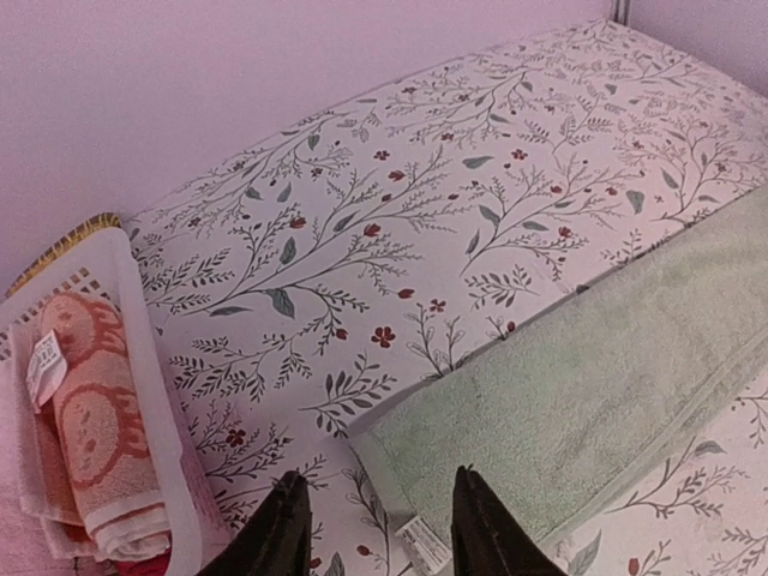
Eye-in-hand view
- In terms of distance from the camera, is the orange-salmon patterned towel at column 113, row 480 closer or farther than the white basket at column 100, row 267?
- Closer.
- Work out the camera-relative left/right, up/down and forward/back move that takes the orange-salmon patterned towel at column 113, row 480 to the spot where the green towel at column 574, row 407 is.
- Right by 232 millimetres / up by 1 millimetre / forward by 105 millimetres.
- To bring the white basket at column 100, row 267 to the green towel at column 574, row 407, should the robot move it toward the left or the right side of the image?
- Right.
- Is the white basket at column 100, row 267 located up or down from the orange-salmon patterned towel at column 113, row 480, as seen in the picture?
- Up.
